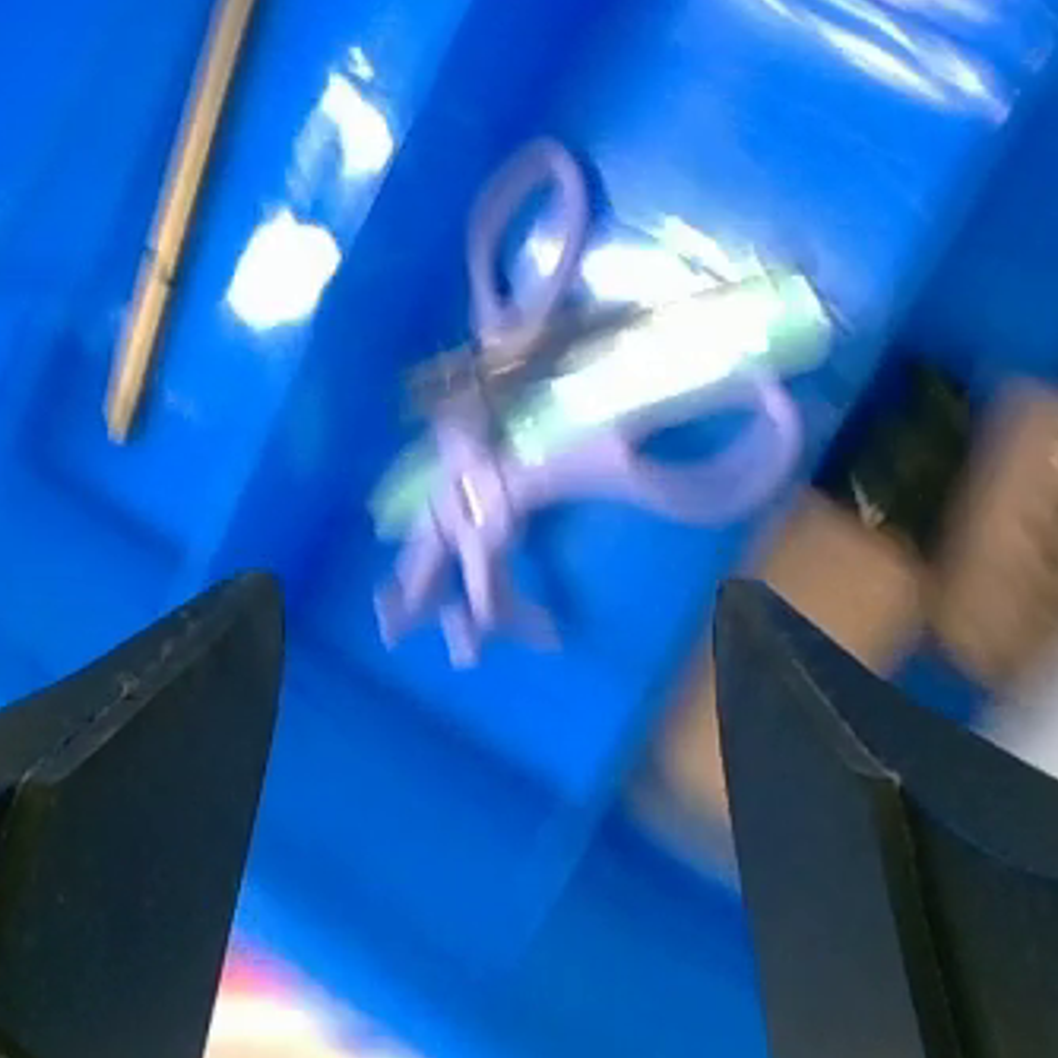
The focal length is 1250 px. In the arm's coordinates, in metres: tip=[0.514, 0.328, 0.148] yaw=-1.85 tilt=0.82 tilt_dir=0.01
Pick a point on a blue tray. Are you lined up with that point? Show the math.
Blue tray: at (825, 42)
Going straight down, the gripper lands at: (651, 503)
Offset right in the picture ~ 0.029 m
Offset up in the picture ~ 0.087 m
Picture right, in the arm's axes = (cos(yaw), sin(yaw)) = (cos(-1.85), sin(-1.85)) = (-0.276, -0.961)
Picture up, in the arm's axes = (-sin(yaw), cos(yaw)) = (0.961, -0.276)
Move = offset right * picture right + offset up * picture up = 0.029 * (-0.276, -0.961) + 0.087 * (0.961, -0.276) = (0.076, -0.052) m
Goal = tip + move = (0.514, 0.328) + (0.076, -0.052) = (0.590, 0.276) m
Length of the move = sqrt(0.076**2 + (-0.052)**2) = 0.092 m
Lined up (within 0.02 m)? 0.092 >= 0.02, so no
